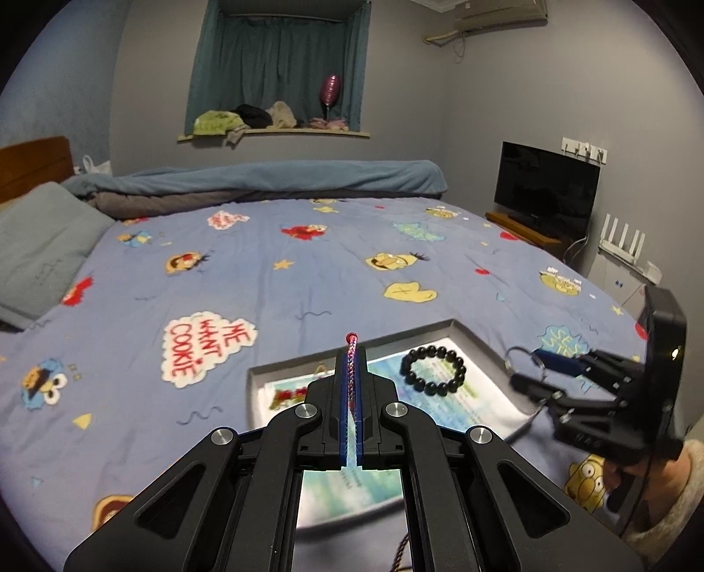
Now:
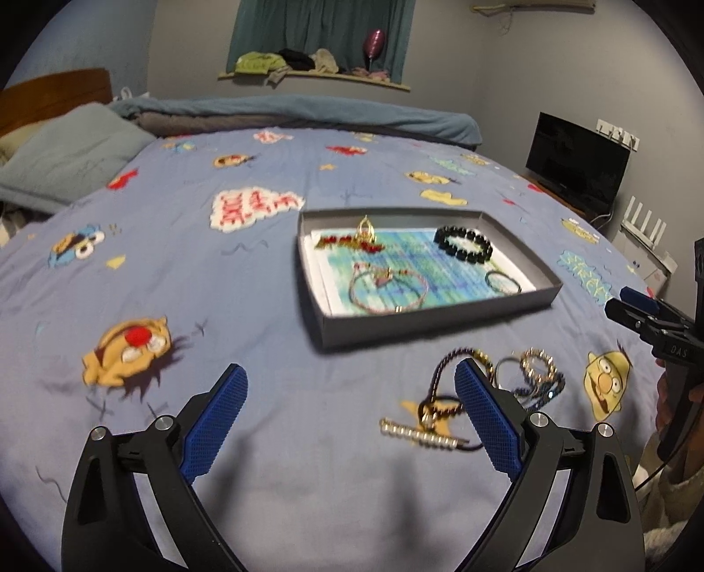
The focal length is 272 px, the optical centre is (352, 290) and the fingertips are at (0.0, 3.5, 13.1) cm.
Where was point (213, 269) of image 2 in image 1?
[173, 444]
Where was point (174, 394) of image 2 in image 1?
out of view
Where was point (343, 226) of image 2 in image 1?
[298, 374]
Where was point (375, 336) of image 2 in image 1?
[343, 524]
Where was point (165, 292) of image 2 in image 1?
[135, 468]
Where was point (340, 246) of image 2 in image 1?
[296, 402]
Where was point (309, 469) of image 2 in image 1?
out of view
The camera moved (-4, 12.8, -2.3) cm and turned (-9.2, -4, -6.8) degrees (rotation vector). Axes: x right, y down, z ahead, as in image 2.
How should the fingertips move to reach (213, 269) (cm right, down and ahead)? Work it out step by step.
Same point in image 1: (173, 444)
Lens distortion: too large to triangulate
Estimated depth ≈ 26.7 cm
Right of the camera ≈ -15.1 cm
Down from the camera ≈ -2.3 cm
Offset = (right, down, depth) - fingertips = (-15.1, -2.3, 26.7) - (0.0, 3.5, 13.1) = (-15.1, -5.8, 13.6) cm
If I closed now, would that point be between the fingertips? no
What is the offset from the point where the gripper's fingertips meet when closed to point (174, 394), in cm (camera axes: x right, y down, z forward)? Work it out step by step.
Same point in image 1: out of view, so can't triangulate
Estimated depth ≈ 15.0 cm
Right of the camera ≈ -12.4 cm
Down from the camera ≈ 7.3 cm
Offset = (right, down, depth) - fingertips = (-12.4, 7.3, 15.0) - (0.0, 3.5, 13.1) = (-12.4, 3.8, 1.9) cm
If I closed now, would that point be between the fingertips? no
